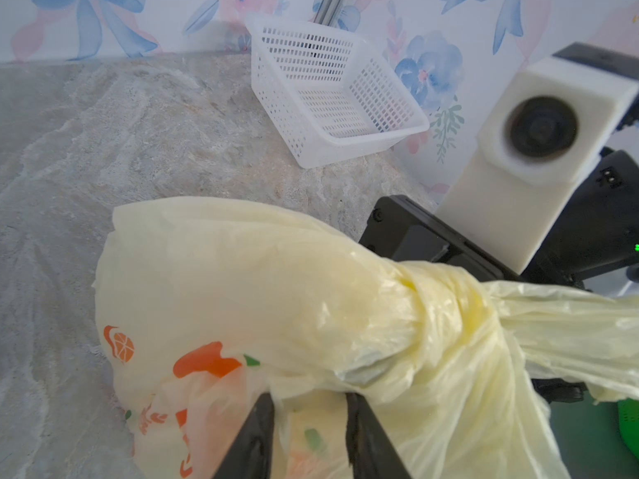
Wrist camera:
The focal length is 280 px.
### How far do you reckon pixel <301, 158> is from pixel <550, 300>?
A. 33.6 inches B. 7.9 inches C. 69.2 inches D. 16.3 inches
D

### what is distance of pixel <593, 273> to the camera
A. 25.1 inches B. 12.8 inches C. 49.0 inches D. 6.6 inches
D

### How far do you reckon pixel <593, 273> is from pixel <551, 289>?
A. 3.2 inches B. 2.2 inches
A

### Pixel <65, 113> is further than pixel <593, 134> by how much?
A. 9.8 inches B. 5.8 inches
A

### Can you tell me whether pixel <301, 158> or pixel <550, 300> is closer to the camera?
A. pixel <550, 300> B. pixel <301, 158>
A

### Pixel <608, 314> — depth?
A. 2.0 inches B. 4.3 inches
B

